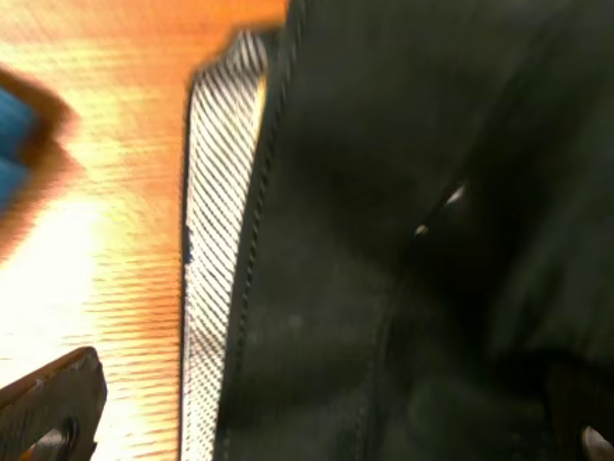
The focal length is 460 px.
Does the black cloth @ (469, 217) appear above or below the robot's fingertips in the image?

above

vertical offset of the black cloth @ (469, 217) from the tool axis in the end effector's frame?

up 0.8 centimeters

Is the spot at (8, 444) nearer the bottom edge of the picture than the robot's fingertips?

yes

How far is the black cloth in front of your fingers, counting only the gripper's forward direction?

around 5.4 centimeters

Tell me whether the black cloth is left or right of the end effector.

right

